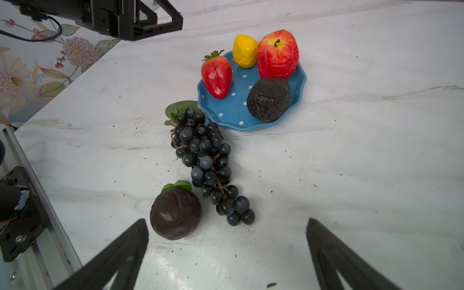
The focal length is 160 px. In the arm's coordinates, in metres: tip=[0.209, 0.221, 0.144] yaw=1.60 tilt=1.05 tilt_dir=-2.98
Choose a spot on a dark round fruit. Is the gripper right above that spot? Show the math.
Dark round fruit: pixel (247, 216)
Spot straight below the gripper: (251, 242)
Error right in the picture ≈ -0.001 m
Error up in the picture ≈ 0.025 m
Picture right, in the arm's axes = (cos(yaw), sin(yaw)) = (cos(1.60), sin(1.60)) = (-0.029, 1.000)
Picture up, in the arm's axes = (-sin(yaw), cos(yaw)) = (-1.000, -0.029)
Move = error right × picture right + error up × picture up = -0.001 × (-0.029, 1.000) + 0.025 × (-1.000, -0.029) = (-0.025, -0.002) m
New position = tip + move = (0.209, 0.221) + (-0.025, -0.002) = (0.184, 0.219) m
Length of the move = √((-0.025)² + (-0.002)²) = 0.025 m
Lined up (within 0.02 m)? 0.025 ≥ 0.02, so no
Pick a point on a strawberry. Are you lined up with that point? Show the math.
Strawberry: pixel (216, 68)
Spot straight below the gripper: (251, 242)
Error right in the picture ≈ -0.035 m
Error up in the picture ≈ 0.247 m
Picture right, in the arm's axes = (cos(yaw), sin(yaw)) = (cos(1.60), sin(1.60)) = (-0.029, 1.000)
Picture up, in the arm's axes = (-sin(yaw), cos(yaw)) = (-1.000, -0.029)
Move = error right × picture right + error up × picture up = -0.035 × (-0.029, 1.000) + 0.247 × (-1.000, -0.029) = (-0.246, -0.042) m
New position = tip + move = (0.209, 0.221) + (-0.246, -0.042) = (-0.037, 0.179) m
Length of the move = √((-0.246)² + (-0.042)²) = 0.250 m
Lined up (within 0.02 m)? 0.250 ≥ 0.02, so no
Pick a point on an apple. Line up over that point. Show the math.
Apple: pixel (278, 47)
Spot straight below the gripper: (251, 242)
Error right in the picture ≈ 0.069 m
Error up in the picture ≈ 0.238 m
Picture right, in the arm's axes = (cos(yaw), sin(yaw)) = (cos(1.60), sin(1.60)) = (-0.029, 1.000)
Picture up, in the arm's axes = (-sin(yaw), cos(yaw)) = (-1.000, -0.029)
Move = error right × picture right + error up × picture up = 0.069 × (-0.029, 1.000) + 0.238 × (-1.000, -0.029) = (-0.240, 0.062) m
New position = tip + move = (0.209, 0.221) + (-0.240, 0.062) = (-0.031, 0.283) m
Length of the move = √((-0.240)² + 0.062²) = 0.248 m
Lined up already (within 0.02 m)? 0.248 ≥ 0.02, so no
